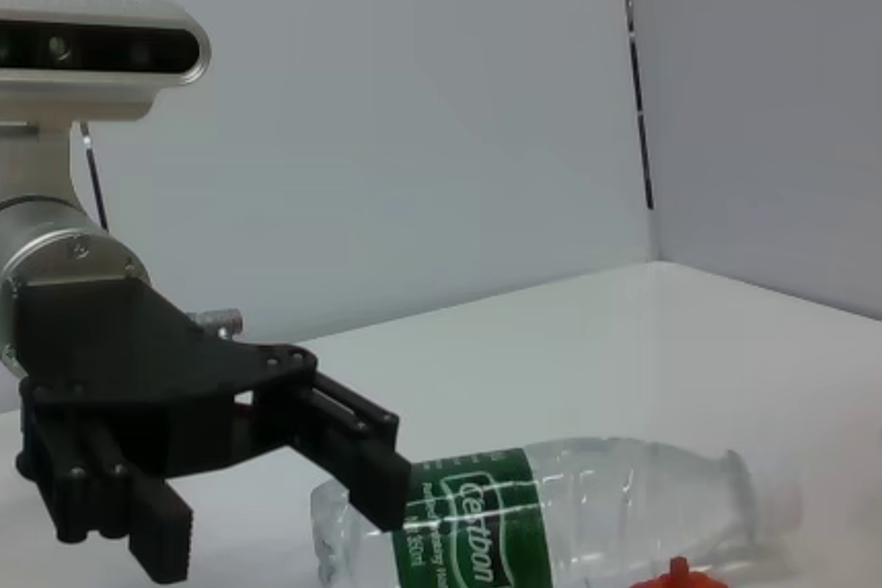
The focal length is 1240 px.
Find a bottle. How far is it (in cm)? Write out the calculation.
Position in the image: (535, 531)
Endpoints: (320, 569), (796, 486)
Size in the image = √((796 - 320)² + (569 - 486)²) = 483 px
Physical size ≈ 17.5 cm
Depth = focal length × physical size / size in the image = 1240 × 17.5 / 483 = 44.9 cm
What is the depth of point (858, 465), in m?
0.552
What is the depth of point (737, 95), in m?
0.822
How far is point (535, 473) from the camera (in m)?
0.454
